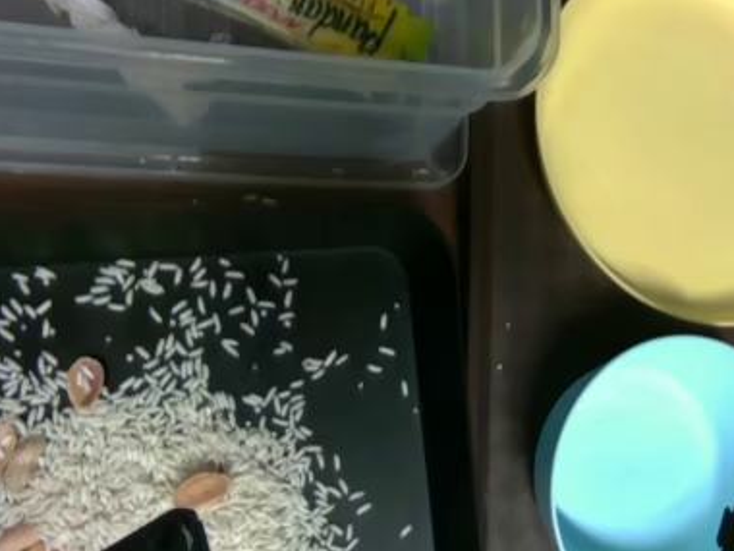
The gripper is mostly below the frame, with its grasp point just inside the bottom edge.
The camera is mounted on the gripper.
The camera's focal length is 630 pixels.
1. In the wrist cam, what up/down offset separates the end effector's pointing axis from the yellow plate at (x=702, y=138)? Use a full sentence.
In the tool frame, the up-or-down offset from the tool line to the yellow plate is 1.4 cm up.
2. For the yellow plate, what's the left/right correction for the gripper? Use a full sentence.
The left/right displacement of the yellow plate relative to the tool tip is 12.3 cm right.
3. side-to-side offset of the light-blue bowl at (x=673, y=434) from fingertips
Use a full sentence.
The arm's lateral step to align the jaws with the light-blue bowl is 10.1 cm right.
4. What forward distance along the approach axis separates the fingertips from the light-blue bowl? Use a full sentence.
In the gripper's forward direction, the gap from the tips to the light-blue bowl measures 17.2 cm.
